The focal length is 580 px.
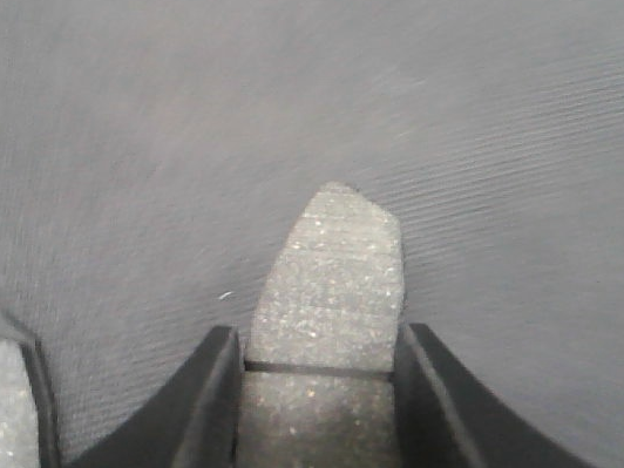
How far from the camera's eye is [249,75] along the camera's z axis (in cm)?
21.8

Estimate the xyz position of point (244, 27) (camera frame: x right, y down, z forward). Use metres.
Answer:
(-0.026, -0.079, 0.221)

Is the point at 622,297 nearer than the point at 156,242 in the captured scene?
No

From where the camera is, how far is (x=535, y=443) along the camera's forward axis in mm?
81

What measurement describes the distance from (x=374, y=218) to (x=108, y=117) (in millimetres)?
114

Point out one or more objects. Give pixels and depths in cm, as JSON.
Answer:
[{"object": "conveyor", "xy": [195, 106], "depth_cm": 21.3}]

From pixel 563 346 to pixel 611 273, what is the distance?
0.036 metres

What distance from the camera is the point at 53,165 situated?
0.202 metres

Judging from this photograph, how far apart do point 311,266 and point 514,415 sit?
6.1 cm

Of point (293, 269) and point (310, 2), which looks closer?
point (293, 269)

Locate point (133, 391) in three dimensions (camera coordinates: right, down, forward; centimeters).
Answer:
(-5.9, 5.2, 19.3)

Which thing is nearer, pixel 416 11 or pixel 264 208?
pixel 264 208

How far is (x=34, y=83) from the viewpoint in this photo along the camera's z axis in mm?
206

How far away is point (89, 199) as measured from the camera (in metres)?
0.202

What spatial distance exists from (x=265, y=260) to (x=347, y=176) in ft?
0.145

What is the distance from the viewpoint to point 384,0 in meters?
0.232

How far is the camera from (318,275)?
13.5 cm

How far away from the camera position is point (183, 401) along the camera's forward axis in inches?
3.48
